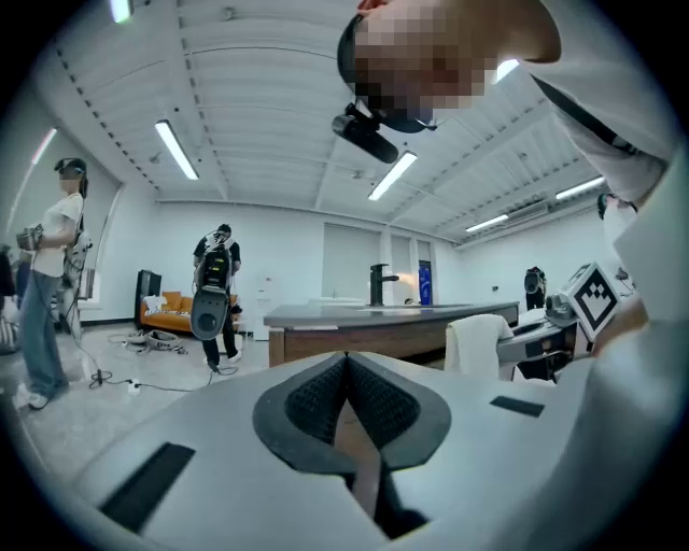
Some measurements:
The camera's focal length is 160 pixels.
Compared to point [469, 335], how much farther from the lens is point [481, 208]?
(A) 5.9 ft
(B) 10.1 ft
Answer: (B) 10.1 ft
How far is point [238, 175] from me, looking through this camera?
(A) 15.3 ft
(B) 2.4 ft
(C) 8.3 ft
(D) 4.5 ft
Answer: (C) 8.3 ft
What's the camera's distance to point [318, 151]?
(A) 7.1 ft
(B) 24.9 ft
(C) 16.4 ft
(D) 10.8 ft
Answer: (A) 7.1 ft
What is the distance between the camera and point [227, 186]?
(A) 15.4 ft
(B) 8.9 ft
Answer: (B) 8.9 ft
Order point [268, 262] and point [406, 135] by distance to the camera: which is closest?
(A) point [406, 135]
(B) point [268, 262]
Answer: (A) point [406, 135]
